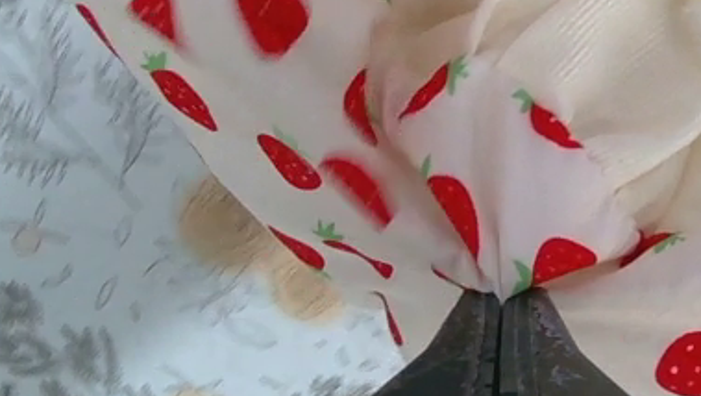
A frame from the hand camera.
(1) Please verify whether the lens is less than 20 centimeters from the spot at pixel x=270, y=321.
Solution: Nope.
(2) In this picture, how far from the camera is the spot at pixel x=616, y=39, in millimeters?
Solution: 155 millimeters.
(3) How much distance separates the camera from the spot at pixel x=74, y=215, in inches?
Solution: 13.5 inches.
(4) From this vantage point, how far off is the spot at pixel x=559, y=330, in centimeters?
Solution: 11.0 centimeters.
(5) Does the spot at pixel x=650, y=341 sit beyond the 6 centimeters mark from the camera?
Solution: Yep.
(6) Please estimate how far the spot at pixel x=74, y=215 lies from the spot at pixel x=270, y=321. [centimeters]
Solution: 8.7 centimeters.
